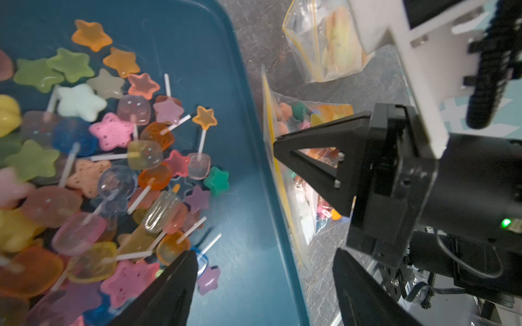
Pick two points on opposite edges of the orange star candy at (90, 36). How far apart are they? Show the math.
Physical span ~ 2.1 cm
Opposite edges: (87, 45), (97, 22)
Span in the image = sqrt((97 - 87)**2 + (45 - 22)**2) = 25 px
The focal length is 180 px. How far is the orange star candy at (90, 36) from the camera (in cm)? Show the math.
Distance = focal length * physical span / span in the image = 180 * 2.1 / 25 = 15.1 cm
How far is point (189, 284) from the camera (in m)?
0.09
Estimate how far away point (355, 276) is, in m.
0.08
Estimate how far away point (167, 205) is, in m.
0.16
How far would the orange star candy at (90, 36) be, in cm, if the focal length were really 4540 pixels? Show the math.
Distance = focal length * physical span / span in the image = 4540 * 2.1 / 25 = 381.4 cm
